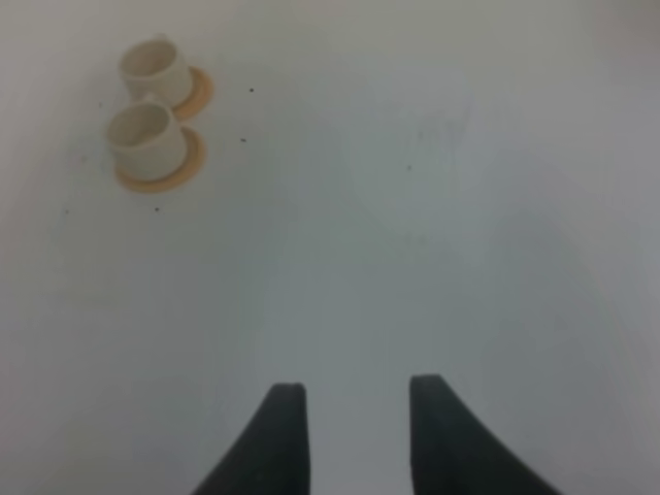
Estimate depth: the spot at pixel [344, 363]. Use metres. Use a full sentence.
The spot at pixel [344, 363] has a depth from the camera of 0.325 metres.
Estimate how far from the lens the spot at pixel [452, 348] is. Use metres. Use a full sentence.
The distance from the camera to the spot at pixel [452, 348] is 0.323 metres.
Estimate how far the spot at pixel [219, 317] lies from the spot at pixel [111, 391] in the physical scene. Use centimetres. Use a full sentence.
Going straight from the spot at pixel [111, 391] to the spot at pixel [219, 317] covers 6.7 centimetres.
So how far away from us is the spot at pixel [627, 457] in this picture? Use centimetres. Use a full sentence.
The depth of the spot at pixel [627, 457] is 28.3 centimetres.
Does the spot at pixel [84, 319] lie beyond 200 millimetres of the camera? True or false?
true
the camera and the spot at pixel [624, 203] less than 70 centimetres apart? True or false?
true
